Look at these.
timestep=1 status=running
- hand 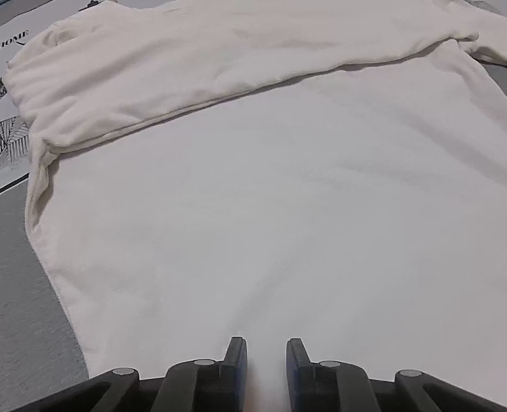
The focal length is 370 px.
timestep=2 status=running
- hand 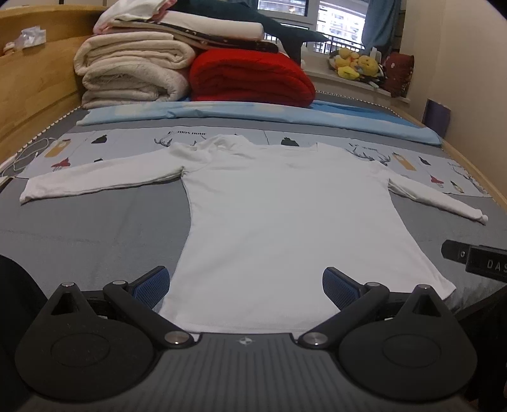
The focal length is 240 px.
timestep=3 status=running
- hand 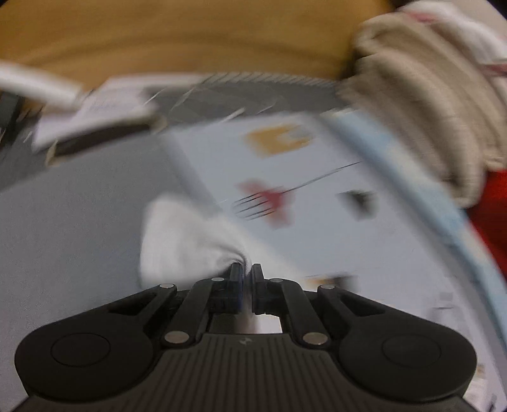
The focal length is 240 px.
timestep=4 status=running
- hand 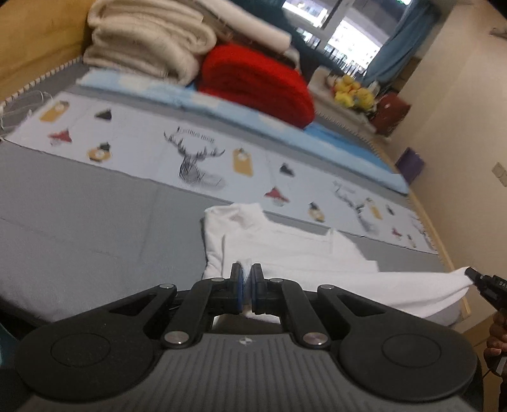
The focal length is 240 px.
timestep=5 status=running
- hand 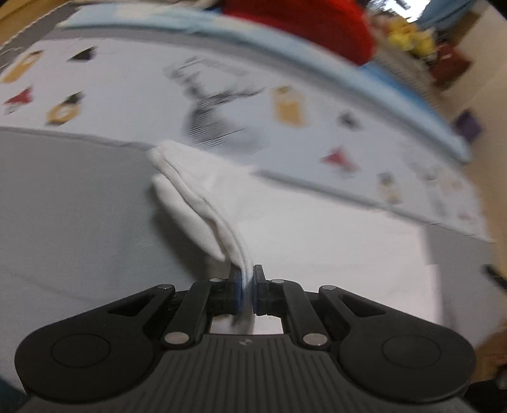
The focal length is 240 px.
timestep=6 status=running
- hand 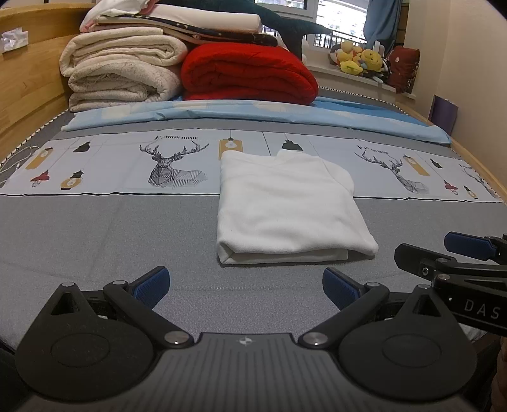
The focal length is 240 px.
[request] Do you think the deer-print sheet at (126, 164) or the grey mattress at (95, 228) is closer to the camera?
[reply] The grey mattress
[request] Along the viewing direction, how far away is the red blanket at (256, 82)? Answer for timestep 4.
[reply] 895 mm
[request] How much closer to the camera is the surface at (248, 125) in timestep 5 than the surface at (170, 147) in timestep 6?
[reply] 223 mm
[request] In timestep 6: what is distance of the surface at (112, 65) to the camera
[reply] 699 mm
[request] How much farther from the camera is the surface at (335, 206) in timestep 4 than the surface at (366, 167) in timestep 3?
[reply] 327 mm
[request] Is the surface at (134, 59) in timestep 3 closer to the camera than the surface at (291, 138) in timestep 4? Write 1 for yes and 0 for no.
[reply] 1
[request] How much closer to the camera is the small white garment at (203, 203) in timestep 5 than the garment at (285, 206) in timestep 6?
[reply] 184 mm
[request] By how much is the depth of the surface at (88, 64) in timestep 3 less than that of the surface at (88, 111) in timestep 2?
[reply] 540 mm
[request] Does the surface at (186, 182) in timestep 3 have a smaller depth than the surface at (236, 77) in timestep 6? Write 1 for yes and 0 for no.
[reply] 1
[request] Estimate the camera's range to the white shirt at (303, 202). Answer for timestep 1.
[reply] 250 mm
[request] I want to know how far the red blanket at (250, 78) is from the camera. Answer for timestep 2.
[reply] 895 mm
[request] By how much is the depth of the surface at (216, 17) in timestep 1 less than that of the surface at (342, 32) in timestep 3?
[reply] 148 mm
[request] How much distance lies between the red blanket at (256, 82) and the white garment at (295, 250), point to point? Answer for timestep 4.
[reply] 735 mm
